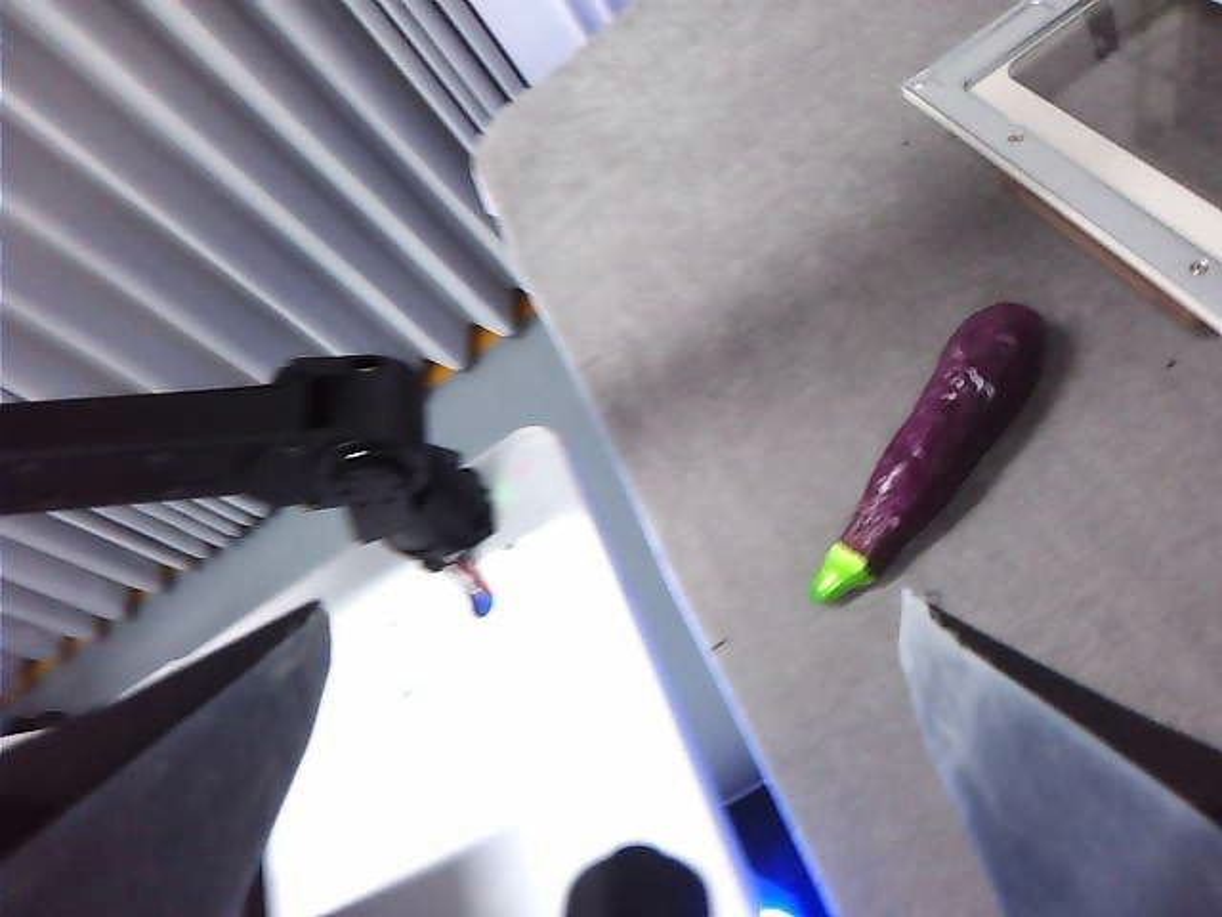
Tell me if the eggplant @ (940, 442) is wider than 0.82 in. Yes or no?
yes
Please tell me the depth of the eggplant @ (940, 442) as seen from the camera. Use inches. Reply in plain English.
From where the picture was taken, the eggplant @ (940, 442) is about 15.6 in away.
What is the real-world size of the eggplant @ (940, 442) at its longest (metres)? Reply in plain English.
The longest visible dimension of the eggplant @ (940, 442) is 0.153 m.
